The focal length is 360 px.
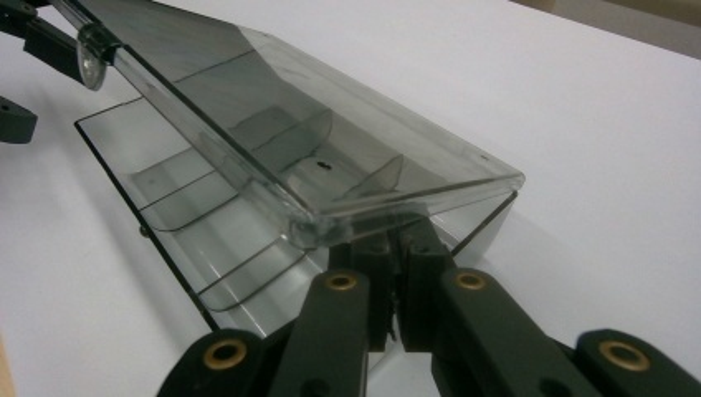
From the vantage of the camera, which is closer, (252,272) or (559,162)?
(252,272)

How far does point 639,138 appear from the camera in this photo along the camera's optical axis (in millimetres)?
245

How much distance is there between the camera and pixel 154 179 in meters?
0.22

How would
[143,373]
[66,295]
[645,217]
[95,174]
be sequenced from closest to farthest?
[143,373] → [66,295] → [645,217] → [95,174]

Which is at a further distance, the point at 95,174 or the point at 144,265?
the point at 95,174

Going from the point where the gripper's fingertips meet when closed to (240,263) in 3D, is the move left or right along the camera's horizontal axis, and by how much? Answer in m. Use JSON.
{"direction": "left", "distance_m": 0.063}

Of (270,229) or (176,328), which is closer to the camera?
(176,328)

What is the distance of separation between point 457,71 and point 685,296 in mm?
214

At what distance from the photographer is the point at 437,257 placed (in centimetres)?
7.5

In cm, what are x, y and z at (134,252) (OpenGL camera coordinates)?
(-11.1, -2.8, -18.5)

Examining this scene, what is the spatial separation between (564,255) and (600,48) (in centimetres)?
25.3

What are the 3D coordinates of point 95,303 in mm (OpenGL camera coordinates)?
(-119, -49, -167)

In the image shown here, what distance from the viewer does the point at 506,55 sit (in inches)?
12.66

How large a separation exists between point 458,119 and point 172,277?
20.8 cm

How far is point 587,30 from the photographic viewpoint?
1.161ft

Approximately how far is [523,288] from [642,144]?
0.511 feet

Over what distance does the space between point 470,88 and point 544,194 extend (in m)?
0.12

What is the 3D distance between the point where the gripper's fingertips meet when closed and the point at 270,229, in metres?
0.10

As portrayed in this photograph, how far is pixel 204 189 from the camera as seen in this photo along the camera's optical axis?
211 mm

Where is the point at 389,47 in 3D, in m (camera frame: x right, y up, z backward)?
(0.037, 0.140, -0.332)

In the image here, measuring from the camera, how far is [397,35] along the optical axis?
1.138 ft

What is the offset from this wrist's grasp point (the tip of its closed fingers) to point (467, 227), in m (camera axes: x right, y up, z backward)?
(0.054, -0.009, -0.081)

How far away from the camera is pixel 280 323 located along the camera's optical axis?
6.26 inches

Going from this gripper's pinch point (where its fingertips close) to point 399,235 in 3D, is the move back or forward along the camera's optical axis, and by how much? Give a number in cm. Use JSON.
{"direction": "back", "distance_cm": 2.8}

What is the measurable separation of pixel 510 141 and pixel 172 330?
0.23m

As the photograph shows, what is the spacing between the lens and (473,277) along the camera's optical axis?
71 millimetres

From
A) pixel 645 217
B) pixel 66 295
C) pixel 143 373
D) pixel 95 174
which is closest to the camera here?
pixel 143 373
